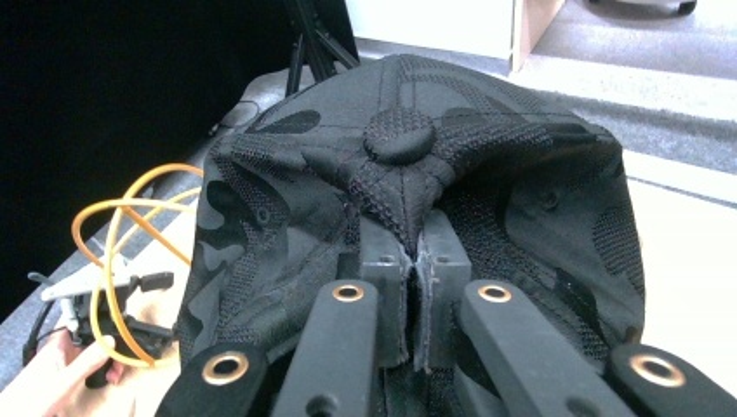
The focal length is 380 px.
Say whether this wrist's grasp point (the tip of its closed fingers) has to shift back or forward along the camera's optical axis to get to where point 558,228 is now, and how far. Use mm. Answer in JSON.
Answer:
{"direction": "forward", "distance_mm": 24}

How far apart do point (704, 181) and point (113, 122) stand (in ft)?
5.987

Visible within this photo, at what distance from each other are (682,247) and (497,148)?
400 mm

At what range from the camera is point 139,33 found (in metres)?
1.259

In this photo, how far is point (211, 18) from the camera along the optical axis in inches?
57.12

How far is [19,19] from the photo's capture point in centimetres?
100.8

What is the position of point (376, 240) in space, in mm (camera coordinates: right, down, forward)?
(2, 8, 93)

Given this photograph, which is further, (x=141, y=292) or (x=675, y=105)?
(x=675, y=105)

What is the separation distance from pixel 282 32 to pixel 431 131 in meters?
1.700

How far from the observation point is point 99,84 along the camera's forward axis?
121.0 centimetres

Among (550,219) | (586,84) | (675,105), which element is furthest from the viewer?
(586,84)

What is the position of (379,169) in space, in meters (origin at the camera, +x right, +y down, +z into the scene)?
(0.003, -0.011, 0.106)

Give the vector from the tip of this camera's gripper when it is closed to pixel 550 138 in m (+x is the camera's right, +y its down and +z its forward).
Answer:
(0.046, -0.028, 0.001)

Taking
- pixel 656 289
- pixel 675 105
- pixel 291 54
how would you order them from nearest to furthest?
1. pixel 656 289
2. pixel 675 105
3. pixel 291 54

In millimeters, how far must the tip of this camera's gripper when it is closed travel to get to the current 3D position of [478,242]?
26

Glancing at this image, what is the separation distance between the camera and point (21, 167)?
1.114 metres

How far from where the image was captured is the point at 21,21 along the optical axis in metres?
1.011

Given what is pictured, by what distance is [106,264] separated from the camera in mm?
399

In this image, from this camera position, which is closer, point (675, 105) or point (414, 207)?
point (414, 207)

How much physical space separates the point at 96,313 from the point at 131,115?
1.168 metres

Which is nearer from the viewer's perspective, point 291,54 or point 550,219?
point 550,219

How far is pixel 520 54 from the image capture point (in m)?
1.462

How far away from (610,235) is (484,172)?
6.7cm

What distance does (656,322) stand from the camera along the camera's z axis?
13.79 inches

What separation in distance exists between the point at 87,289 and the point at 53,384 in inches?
3.79

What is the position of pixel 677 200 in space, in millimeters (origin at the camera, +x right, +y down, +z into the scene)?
(343, -8, 415)

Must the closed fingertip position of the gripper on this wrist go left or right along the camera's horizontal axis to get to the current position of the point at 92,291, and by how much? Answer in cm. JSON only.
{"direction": "left", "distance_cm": 29.3}
